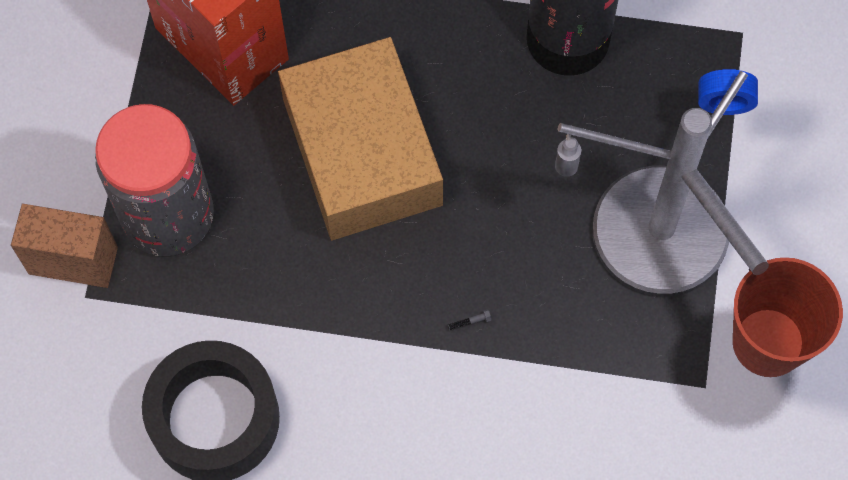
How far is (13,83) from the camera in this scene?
1695 mm

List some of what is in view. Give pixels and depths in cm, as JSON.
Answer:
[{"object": "plug", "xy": [568, 157], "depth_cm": 147.2}]

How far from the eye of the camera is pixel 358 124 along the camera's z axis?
161.0 cm

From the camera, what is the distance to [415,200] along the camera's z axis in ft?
5.305

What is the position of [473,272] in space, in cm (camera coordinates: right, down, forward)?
(4.3, 2.8, 163.0)

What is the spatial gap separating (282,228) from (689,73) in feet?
1.291

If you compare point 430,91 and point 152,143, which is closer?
point 152,143

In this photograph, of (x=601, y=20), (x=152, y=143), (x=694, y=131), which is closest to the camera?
(x=694, y=131)

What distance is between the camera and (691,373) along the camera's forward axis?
1598 mm

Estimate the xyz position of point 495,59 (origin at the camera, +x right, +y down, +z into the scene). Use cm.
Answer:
(6.5, -16.4, 170.0)

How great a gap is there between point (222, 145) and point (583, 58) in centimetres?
33.1

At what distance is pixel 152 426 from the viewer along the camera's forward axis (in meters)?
1.536

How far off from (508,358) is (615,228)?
5.83 inches

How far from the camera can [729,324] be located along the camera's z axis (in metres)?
1.614

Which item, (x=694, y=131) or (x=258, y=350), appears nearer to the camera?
(x=694, y=131)

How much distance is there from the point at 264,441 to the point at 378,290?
0.175m

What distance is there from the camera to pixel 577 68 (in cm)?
168.1

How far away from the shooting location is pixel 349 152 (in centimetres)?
160.1
